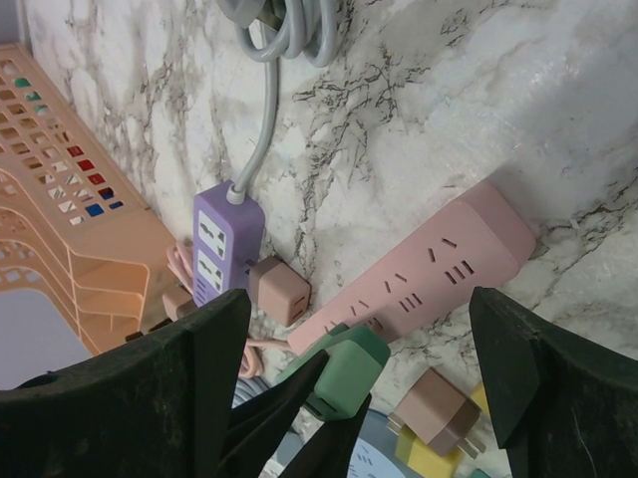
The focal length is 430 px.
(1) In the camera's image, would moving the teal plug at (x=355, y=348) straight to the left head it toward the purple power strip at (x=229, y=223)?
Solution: Yes
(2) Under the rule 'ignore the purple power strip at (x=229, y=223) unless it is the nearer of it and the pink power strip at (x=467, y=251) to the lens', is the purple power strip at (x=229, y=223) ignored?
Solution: Yes
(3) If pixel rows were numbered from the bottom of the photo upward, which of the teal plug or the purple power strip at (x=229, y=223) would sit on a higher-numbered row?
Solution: The purple power strip
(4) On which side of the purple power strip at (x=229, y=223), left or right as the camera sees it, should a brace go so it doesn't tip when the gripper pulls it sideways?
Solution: Right
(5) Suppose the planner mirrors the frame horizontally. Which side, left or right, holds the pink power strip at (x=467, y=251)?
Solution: Left
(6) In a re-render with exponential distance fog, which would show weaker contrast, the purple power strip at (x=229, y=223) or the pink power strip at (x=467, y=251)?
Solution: The purple power strip
